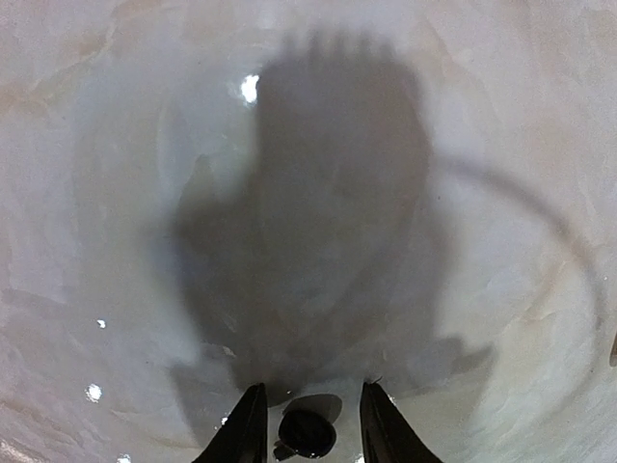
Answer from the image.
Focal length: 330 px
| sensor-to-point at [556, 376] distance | 104 mm |
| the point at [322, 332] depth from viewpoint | 86 mm |
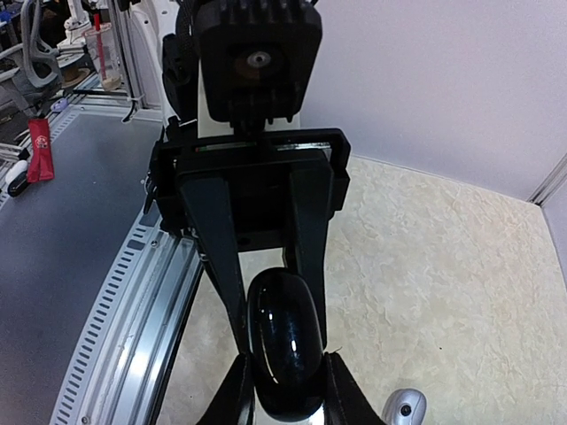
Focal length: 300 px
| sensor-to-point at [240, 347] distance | 103 mm |
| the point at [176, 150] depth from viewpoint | 140 mm |
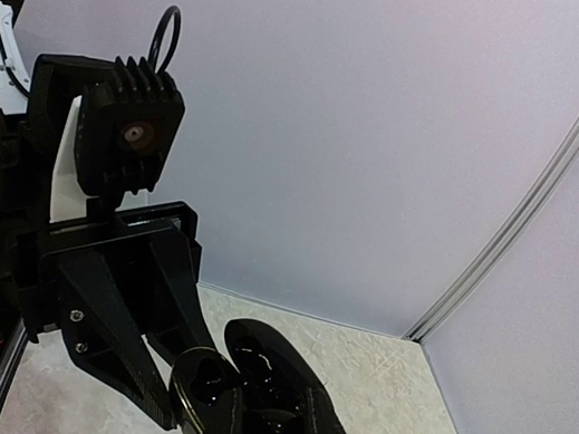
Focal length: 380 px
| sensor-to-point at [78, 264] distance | 138 mm |
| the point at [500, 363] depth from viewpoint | 594 mm |
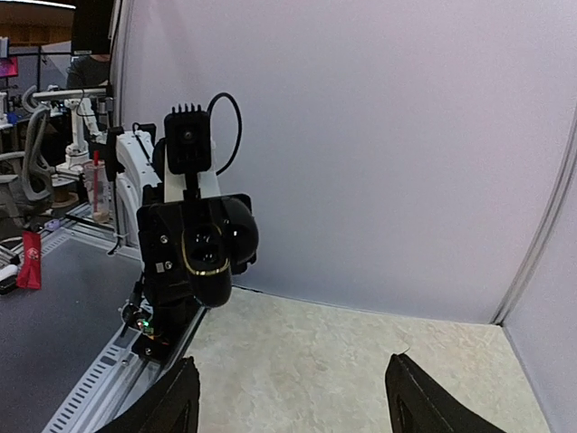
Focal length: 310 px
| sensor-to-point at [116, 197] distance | 678 mm |
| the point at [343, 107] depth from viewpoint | 546 mm |
